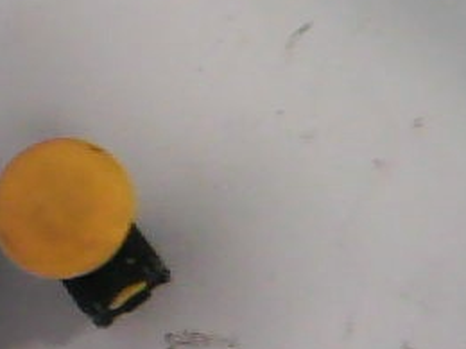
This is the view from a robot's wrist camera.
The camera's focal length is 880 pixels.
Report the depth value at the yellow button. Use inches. 9.2 in
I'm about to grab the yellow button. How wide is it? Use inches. 1.5 in
